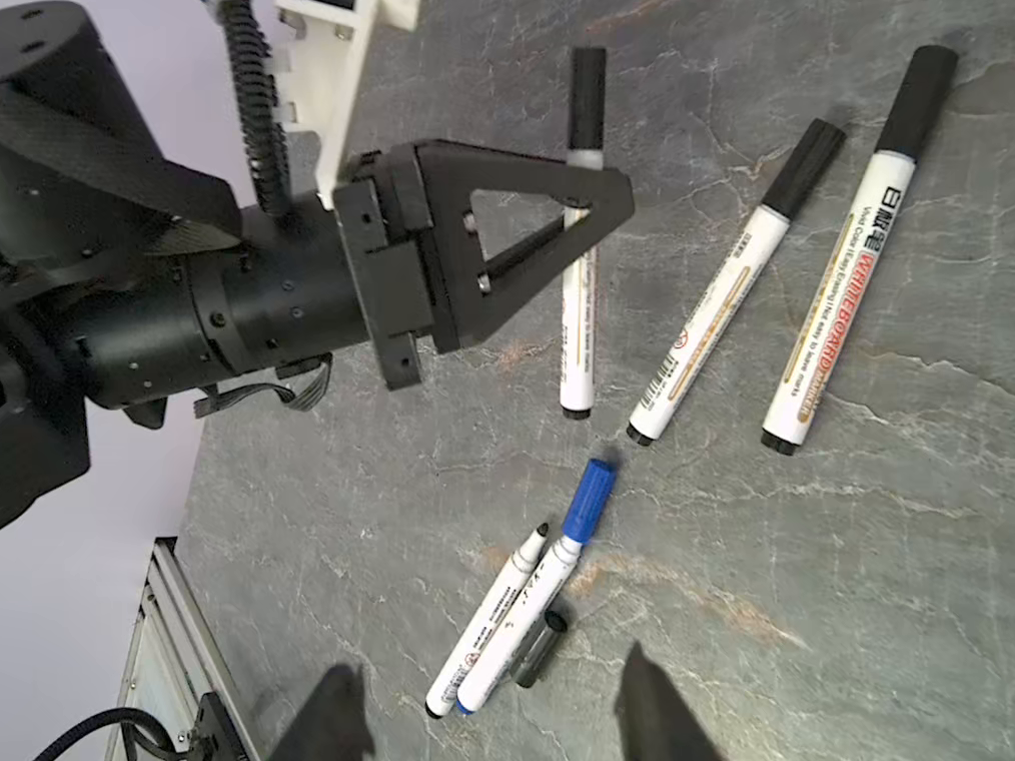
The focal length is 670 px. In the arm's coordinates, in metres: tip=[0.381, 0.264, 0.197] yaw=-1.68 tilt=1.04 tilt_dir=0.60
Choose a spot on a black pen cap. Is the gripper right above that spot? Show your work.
Black pen cap: at (811, 156)
Going straight down, the gripper lands at: (913, 584)
Error right in the picture ≈ -0.011 m
Error up in the picture ≈ 0.139 m
Picture right, in the arm's axes = (cos(yaw), sin(yaw)) = (cos(-1.68), sin(-1.68)) = (-0.109, -0.994)
Picture up, in the arm's axes = (-sin(yaw), cos(yaw)) = (0.994, -0.109)
Move = error right · picture right + error up · picture up = -0.011 · (-0.109, -0.994) + 0.139 · (0.994, -0.109) = (0.139, -0.004) m
Goal = tip + move = (0.381, 0.264) + (0.139, -0.004) = (0.520, 0.260) m
Length of the move = √(0.139² + (-0.004)²) = 0.139 m
Lined up (within 0.02 m)? 0.139 ≥ 0.02, so no
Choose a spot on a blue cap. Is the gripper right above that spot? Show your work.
Blue cap: at (597, 482)
Going straight down, the gripper lands at: (913, 584)
Error right in the picture ≈ -0.116 m
Error up in the picture ≈ 0.033 m
Picture right, in the arm's axes = (cos(yaw), sin(yaw)) = (cos(-1.68), sin(-1.68)) = (-0.109, -0.994)
Picture up, in the arm's axes = (-sin(yaw), cos(yaw)) = (0.994, -0.109)
Move = error right · picture right + error up · picture up = -0.116 · (-0.109, -0.994) + 0.033 · (0.994, -0.109) = (0.045, 0.112) m
Goal = tip + move = (0.381, 0.264) + (0.045, 0.112) = (0.426, 0.376) m
Length of the move = √(0.045² + 0.112²) = 0.121 m
Lined up (within 0.02 m)? 0.121 ≥ 0.02, so no
